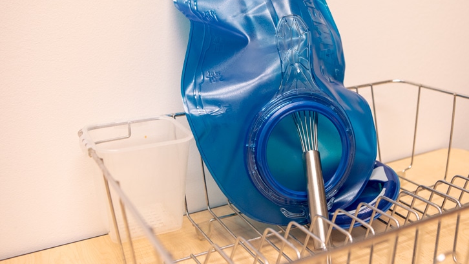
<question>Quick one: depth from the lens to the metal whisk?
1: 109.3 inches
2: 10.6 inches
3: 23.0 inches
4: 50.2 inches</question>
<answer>3</answer>
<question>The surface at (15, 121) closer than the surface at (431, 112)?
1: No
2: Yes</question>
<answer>2</answer>
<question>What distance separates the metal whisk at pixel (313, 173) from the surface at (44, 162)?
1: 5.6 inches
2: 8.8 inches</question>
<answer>2</answer>
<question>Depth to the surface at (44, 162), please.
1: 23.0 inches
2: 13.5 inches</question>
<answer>1</answer>
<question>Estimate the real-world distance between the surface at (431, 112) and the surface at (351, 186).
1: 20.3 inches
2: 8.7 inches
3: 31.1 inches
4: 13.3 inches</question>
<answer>2</answer>
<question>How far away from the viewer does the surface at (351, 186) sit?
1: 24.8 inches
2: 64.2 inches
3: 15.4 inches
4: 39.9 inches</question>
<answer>1</answer>
